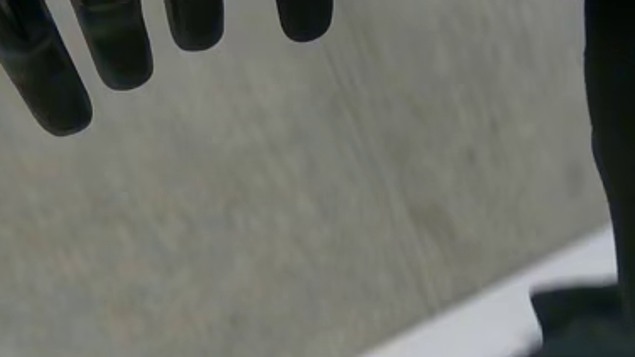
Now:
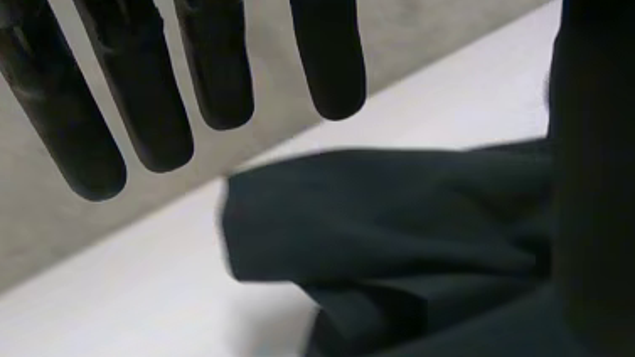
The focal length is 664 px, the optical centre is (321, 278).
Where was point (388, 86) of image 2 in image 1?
[550, 254]
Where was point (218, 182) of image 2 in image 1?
[385, 348]
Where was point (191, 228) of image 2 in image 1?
out of view
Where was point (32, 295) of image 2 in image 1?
out of view
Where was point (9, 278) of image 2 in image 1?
out of view
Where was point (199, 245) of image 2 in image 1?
out of view
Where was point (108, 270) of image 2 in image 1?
out of view
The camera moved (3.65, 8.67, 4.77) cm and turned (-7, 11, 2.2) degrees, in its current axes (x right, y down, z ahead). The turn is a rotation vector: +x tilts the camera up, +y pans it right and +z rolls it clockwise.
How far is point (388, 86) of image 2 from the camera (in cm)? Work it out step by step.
Same point in image 1: (550, 254)
Lens distortion: small
Without the rotation = (550, 254) rotated by (7, -11, -2.2) degrees = (414, 169)
Disparity in y = 169 - 86 = 83 px
Pixels from centre = 169 - 278 = -109 px
Depth = (focal length * move down - pixels from centre * move ahead) / disparity = (664 * 8.67 - (-109) * 4.77) / 83 = (5756.88 - (-519.93)) / 83 = 6276.81 / 83 = 75.6 cm
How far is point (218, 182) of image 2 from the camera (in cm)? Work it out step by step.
Same point in image 1: (385, 348)
Lens distortion: small
Without the rotation = (385, 348) rotated by (7, -11, -2.2) degrees = (258, 266)
Disparity in y = 266 - 182 = 84 px
Pixels from centre = 266 - 278 = -12 px
Depth = (focal length * move down - pixels from centre * move ahead) / disparity = (664 * 8.67 - (-12) * 4.77) / 84 = (5756.88 - (-57.24)) / 84 = 5814.12 / 84 = 69.2 cm
